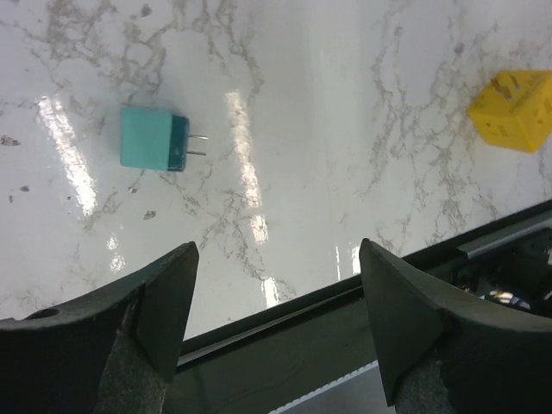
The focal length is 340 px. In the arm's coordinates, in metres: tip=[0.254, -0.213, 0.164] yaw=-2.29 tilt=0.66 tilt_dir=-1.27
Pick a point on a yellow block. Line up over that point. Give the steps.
Yellow block: pixel (511, 112)
Where the gripper would land: (209, 175)
Gap right in the picture ≈ 0.289 m
Gap up in the picture ≈ 0.047 m
Picture right, in the arm's axes = (cos(yaw), sin(yaw)) = (cos(-2.29), sin(-2.29)) = (-0.659, -0.752)
Picture up, in the arm's axes = (-sin(yaw), cos(yaw)) = (0.752, -0.659)
Move = gap right × picture right + gap up × picture up = 0.289 × (-0.659, -0.752) + 0.047 × (0.752, -0.659) = (-0.155, -0.248) m
New position = tip + move = (0.254, -0.213) + (-0.155, -0.248) = (0.099, -0.461) m
Distance to move = √((-0.155)² + (-0.248)²) = 0.292 m
Lined up before moving (within 0.02 m)? 0.292 ≥ 0.02, so no
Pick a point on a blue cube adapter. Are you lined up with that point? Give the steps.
Blue cube adapter: pixel (153, 134)
Where the gripper would land: (209, 175)
Gap right in the picture ≈ -0.041 m
Gap up in the picture ≈ 0.039 m
Picture right, in the arm's axes = (cos(yaw), sin(yaw)) = (cos(-2.29), sin(-2.29)) = (-0.659, -0.752)
Picture up, in the arm's axes = (-sin(yaw), cos(yaw)) = (0.752, -0.659)
Move = gap right × picture right + gap up × picture up = -0.041 × (-0.659, -0.752) + 0.039 × (0.752, -0.659) = (0.056, 0.005) m
New position = tip + move = (0.254, -0.213) + (0.056, 0.005) = (0.310, -0.208) m
Distance to move = √(0.056² + 0.005²) = 0.056 m
Lined up (within 0.02 m)? 0.056 ≥ 0.02, so no
